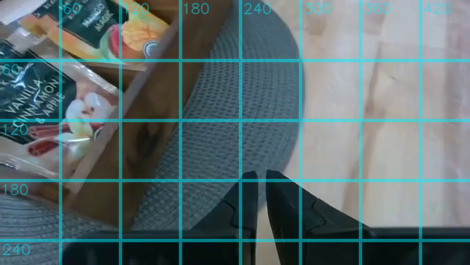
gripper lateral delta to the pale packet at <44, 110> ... Left by 11 cm.
